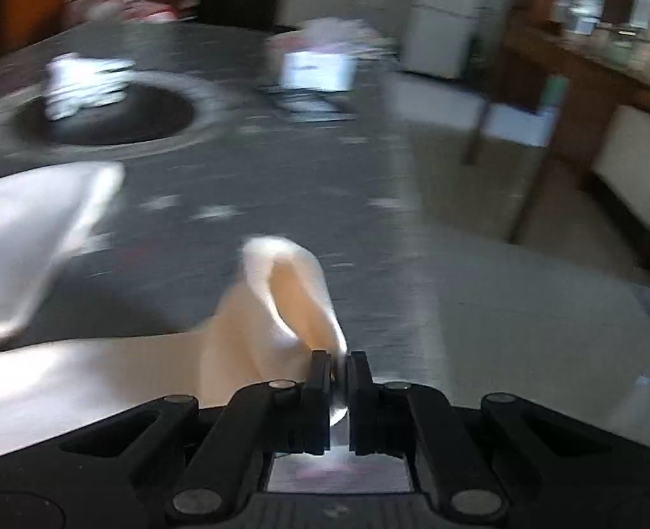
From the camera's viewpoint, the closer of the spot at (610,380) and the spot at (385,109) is the spot at (385,109).
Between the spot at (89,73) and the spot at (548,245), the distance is 180.9 cm.
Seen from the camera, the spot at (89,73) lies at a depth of 51.2 cm.
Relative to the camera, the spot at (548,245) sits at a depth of 182.5 cm.
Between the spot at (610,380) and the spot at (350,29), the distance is 124.0 cm.
